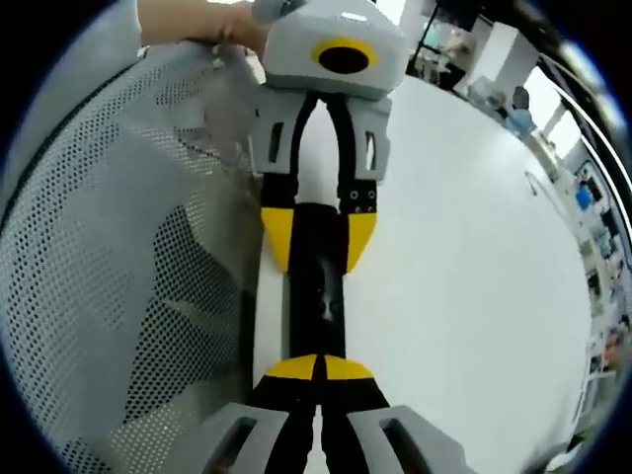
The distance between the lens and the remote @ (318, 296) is 13.7 centimetres.
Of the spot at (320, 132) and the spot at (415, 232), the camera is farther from the spot at (320, 132).
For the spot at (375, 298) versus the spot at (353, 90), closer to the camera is the spot at (353, 90).
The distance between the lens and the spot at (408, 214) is 20.1 centimetres.
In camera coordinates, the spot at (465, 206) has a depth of 22.3 centimetres.
